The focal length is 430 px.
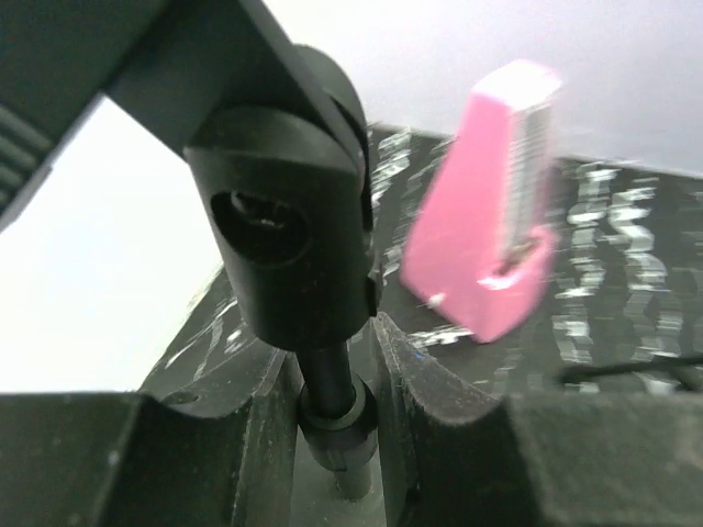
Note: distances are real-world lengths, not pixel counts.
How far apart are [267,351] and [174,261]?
0.40 metres

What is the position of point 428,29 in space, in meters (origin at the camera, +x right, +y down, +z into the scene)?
(0.092, -0.257, 0.461)

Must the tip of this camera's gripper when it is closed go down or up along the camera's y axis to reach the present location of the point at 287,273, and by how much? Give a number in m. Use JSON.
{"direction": "up", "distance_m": 0.017}

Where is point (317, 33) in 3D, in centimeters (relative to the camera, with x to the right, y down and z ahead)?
(-3.0, -27.7, 50.6)

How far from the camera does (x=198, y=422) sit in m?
0.04

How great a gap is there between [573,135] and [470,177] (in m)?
0.29

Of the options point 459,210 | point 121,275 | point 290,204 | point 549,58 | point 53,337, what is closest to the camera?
point 290,204

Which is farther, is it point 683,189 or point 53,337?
point 683,189

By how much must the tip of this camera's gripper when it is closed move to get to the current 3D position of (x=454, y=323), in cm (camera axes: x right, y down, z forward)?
(9.8, 3.1, 22.4)

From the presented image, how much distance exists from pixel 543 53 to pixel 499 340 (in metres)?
0.30

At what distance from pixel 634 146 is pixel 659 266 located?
0.16m

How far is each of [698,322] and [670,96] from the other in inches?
9.16

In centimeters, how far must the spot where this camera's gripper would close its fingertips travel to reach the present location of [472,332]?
24.3

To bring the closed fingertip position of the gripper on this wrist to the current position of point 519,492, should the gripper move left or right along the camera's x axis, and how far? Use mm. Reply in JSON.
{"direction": "right", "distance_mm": 16}

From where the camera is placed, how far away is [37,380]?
1.093ft

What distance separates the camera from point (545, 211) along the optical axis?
1.474 feet

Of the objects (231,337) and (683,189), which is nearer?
(231,337)

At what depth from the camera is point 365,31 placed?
0.49m

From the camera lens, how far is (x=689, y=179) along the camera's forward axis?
459 mm

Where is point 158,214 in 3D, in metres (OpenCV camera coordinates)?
(-0.183, -0.052, 0.425)

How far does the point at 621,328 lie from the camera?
35.7 centimetres

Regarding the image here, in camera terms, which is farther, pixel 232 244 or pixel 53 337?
pixel 53 337

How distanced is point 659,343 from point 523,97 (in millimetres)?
244

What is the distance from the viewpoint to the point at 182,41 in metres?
0.05

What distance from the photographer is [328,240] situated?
6.5 cm

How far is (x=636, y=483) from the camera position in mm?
30

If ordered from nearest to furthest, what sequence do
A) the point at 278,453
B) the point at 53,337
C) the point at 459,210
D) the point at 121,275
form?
the point at 278,453 < the point at 459,210 < the point at 53,337 < the point at 121,275
